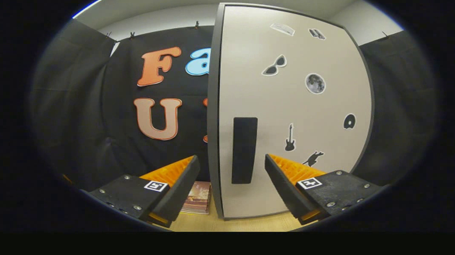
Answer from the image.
### Find the depth of the handle at (244, 149). (Unit: mm) Answer in JSON.
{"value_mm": 196}

### How far does the door at (292, 110) lie from the point of view of this shot (mm)? Answer in JSON.
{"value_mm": 209}

### How wide does the handle at (244, 149) measure (mm)? Answer in JSON.
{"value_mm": 36}

### Measure how far the handle at (244, 149) and the door at (292, 110) are from each other. (Unit: mm) Answer in JSON.
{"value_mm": 114}

